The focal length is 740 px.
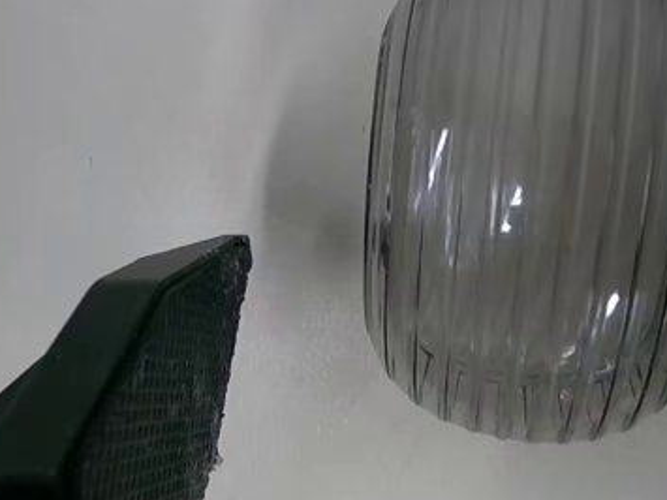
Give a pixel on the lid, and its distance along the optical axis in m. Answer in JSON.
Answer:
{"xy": [551, 132], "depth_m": 0.075}

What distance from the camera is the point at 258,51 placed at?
0.338 feet

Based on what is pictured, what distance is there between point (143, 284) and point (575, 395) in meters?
0.051

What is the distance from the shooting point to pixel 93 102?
11.5 cm

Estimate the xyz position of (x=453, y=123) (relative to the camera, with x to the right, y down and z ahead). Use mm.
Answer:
(13, -14, 79)

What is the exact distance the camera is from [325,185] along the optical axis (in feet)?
0.350

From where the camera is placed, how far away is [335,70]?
0.100 meters

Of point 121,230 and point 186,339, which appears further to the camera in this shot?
point 121,230

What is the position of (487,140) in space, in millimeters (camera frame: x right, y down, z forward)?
(17, -12, 78)

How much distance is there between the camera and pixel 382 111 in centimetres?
8.7

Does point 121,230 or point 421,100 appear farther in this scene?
point 121,230

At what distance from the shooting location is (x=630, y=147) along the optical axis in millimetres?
74

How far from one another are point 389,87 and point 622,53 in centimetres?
2.7

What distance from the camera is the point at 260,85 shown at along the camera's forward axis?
4.11 inches

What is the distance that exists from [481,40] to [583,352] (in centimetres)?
3.8

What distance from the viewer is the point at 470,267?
0.082m

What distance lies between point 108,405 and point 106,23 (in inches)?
2.65
